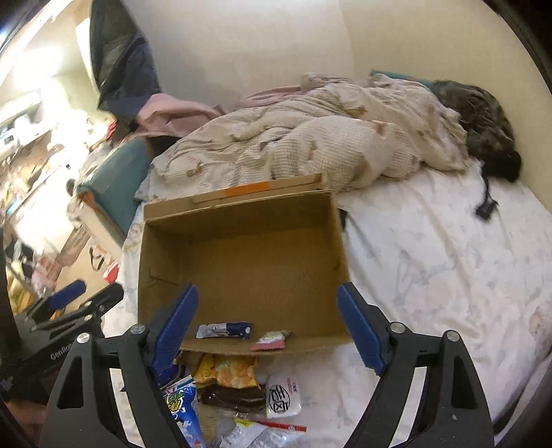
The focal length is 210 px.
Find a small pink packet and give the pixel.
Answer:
(271, 340)

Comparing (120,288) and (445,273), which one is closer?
(120,288)

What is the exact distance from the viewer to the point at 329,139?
43.3cm

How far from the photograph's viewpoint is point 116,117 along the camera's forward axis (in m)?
0.69

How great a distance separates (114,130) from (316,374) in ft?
4.13

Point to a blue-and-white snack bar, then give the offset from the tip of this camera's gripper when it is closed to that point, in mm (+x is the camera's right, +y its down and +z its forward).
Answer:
(223, 331), offset (-69, 121, 169)

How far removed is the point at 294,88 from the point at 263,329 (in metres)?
1.46

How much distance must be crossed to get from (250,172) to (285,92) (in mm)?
1065

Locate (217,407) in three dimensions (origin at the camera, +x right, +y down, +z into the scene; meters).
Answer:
(-0.068, 0.246, 0.212)

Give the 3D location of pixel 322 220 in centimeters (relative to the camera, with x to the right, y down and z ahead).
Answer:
(8.7, -1.4, 32.9)

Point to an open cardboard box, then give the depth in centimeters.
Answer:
[241,248], 35.9 centimeters

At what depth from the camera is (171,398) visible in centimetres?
17.8

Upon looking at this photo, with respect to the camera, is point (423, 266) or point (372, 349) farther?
point (423, 266)

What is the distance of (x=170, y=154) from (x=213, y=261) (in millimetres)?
631

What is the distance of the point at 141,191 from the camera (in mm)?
689

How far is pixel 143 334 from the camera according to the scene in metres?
0.07

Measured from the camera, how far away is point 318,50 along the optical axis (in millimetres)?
1178

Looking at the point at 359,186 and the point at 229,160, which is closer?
the point at 359,186

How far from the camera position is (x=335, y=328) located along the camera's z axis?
0.905 ft

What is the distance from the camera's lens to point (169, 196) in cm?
64.1

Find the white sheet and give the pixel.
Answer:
(431, 261)
